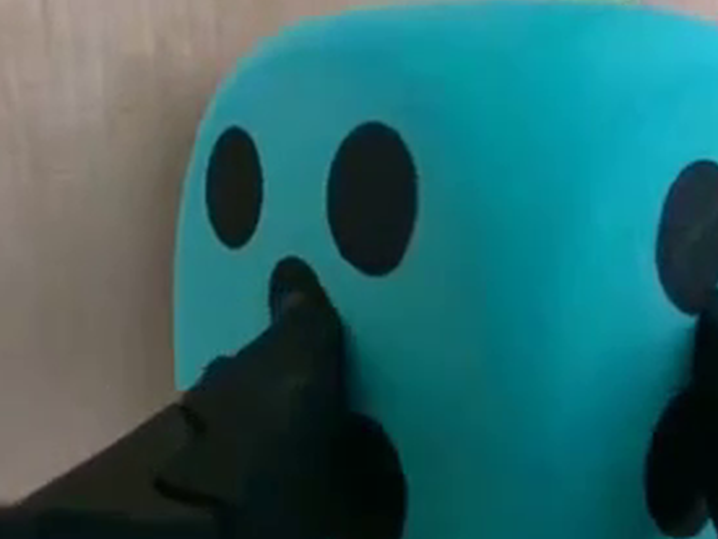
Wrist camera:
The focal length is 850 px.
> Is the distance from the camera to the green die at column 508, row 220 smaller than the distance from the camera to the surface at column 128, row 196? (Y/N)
Y
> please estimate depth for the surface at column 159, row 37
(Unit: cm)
12.6cm
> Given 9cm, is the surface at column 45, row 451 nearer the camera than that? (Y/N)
N
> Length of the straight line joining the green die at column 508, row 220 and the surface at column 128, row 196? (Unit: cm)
6.8cm
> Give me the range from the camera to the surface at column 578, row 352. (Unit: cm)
8.1cm
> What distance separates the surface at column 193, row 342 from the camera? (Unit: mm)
120mm
